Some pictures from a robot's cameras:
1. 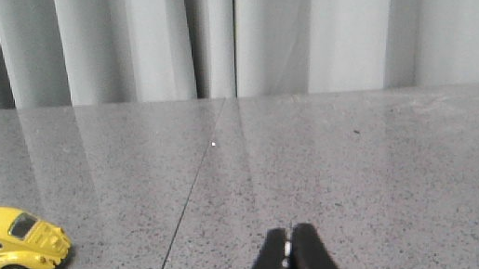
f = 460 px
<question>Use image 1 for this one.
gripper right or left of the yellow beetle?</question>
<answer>right</answer>
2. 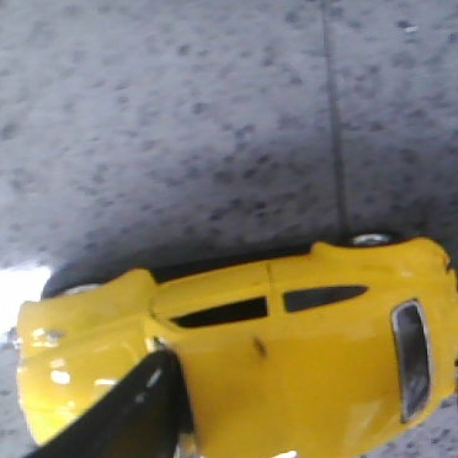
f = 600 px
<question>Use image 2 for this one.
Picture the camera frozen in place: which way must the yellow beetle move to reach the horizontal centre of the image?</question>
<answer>left</answer>
